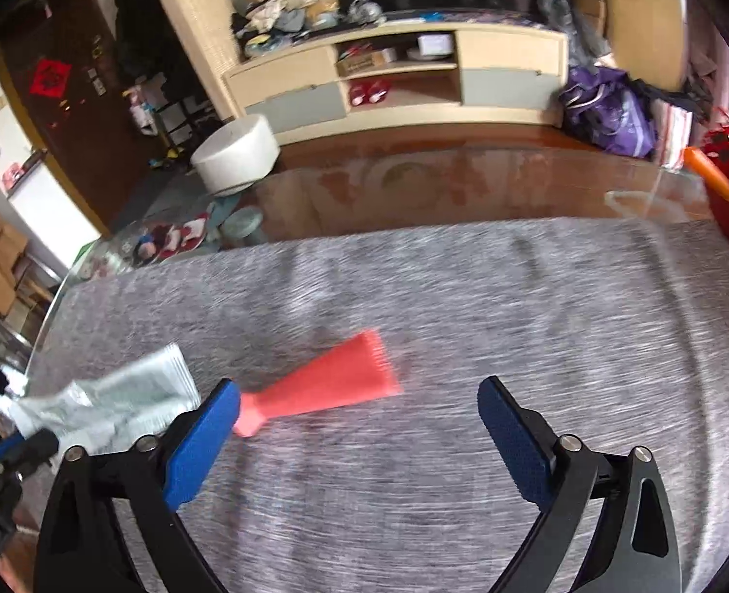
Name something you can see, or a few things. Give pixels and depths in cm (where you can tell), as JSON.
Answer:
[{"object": "red squeezed plastic tube", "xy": [326, 383], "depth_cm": 13.9}, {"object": "red basket", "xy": [726, 198]}]

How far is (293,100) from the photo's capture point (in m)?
1.089

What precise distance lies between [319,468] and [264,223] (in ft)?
0.798

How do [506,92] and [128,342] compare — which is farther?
[506,92]

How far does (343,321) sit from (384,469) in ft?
0.312

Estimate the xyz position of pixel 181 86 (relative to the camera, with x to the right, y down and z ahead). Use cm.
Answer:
(-107.7, -126.0, 120.2)

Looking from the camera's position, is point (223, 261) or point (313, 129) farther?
point (313, 129)

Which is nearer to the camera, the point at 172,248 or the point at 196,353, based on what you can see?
the point at 196,353

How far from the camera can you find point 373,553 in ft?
0.358

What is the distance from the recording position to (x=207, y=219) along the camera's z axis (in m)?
0.982

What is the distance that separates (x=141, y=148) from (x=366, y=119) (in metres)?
1.735

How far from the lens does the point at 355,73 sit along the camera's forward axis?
3.315 feet

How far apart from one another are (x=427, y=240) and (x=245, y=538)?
0.232 meters

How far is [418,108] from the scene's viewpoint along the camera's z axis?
3.590 feet

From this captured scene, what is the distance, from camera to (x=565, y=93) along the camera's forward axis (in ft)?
2.741

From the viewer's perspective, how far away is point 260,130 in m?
0.967

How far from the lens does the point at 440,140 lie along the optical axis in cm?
106.4

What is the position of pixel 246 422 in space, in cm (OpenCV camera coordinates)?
(-6.6, 7.1, 15.0)
